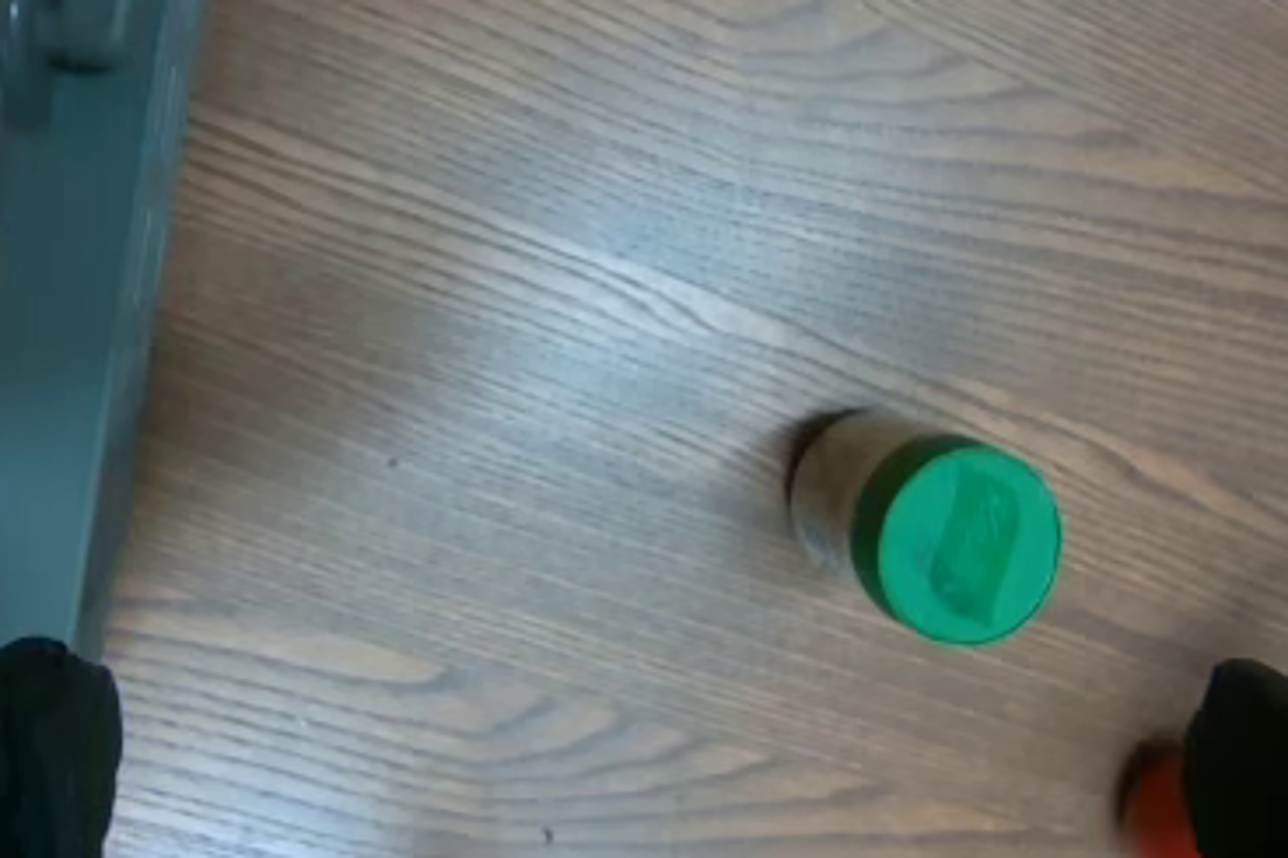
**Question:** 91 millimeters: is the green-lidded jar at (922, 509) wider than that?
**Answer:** No.

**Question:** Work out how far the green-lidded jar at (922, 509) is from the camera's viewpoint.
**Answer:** Around 36.0 centimeters.

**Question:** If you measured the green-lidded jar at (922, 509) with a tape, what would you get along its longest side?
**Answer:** Looks like 9.8 centimeters.

